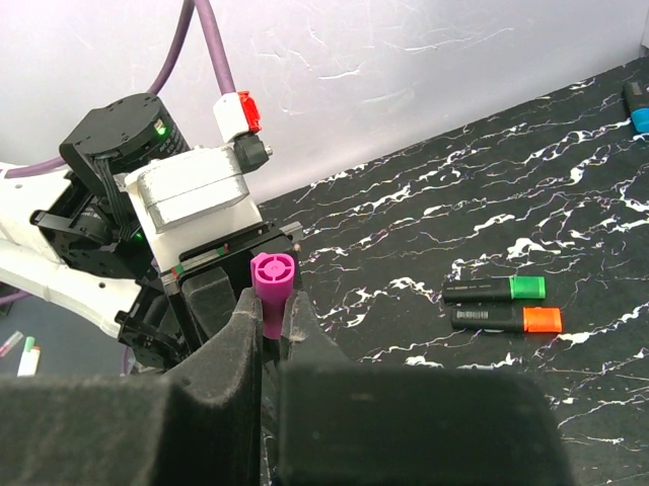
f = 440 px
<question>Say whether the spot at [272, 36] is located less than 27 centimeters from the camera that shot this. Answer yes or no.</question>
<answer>no</answer>
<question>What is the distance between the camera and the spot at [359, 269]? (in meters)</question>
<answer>0.588 meters</answer>
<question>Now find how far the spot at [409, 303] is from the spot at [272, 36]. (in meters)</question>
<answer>0.393 meters</answer>
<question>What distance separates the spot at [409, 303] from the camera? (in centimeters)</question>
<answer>53.5 centimeters</answer>
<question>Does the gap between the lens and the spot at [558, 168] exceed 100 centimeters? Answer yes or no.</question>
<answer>no</answer>
